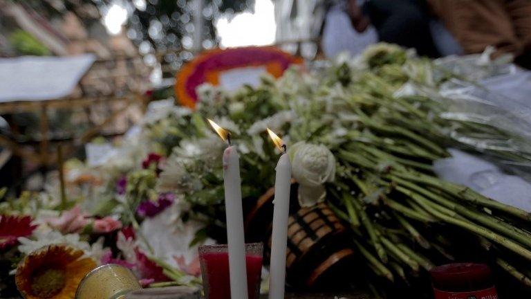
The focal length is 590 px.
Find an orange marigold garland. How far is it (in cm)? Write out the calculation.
Pixel: (227, 61)
Edge pixels: (175, 84), (301, 59)
Size in pixels = √((301 - 175)² + (84 - 59)²) = 128 px
Physical size ≈ 36.0 cm
Distance = focal length × physical size / size in pixels = 590 × 36.0 / 128 = 165.9 cm
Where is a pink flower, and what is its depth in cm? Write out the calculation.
Pixel: (69, 221)
Edge pixels: (45, 221), (88, 219)
Size in pixels = √((88 - 45)² + (221 - 219)²) = 43 px
Physical size ≈ 6.2 cm
Distance = focal length × physical size / size in pixels = 590 × 6.2 / 43 = 85.1 cm
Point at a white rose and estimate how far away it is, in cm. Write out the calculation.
Pixel: (312, 171)
Edge pixels: (310, 144), (313, 204)
Size in pixels = √((313 - 310)² + (204 - 144)²) = 60 px
Physical size ≈ 8.2 cm
Distance = focal length × physical size / size in pixels = 590 × 8.2 / 60 = 80.6 cm
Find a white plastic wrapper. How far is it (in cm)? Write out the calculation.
Pixel: (491, 107)
Edge pixels: (462, 57), (529, 180)
Size in pixels = √((529 - 462)² + (180 - 57)²) = 140 px
Physical size ≈ 22.4 cm
Distance = focal length × physical size / size in pixels = 590 × 22.4 / 140 = 94.4 cm
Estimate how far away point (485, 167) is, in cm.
86.9
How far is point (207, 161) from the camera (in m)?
0.912
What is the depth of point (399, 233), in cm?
79.7
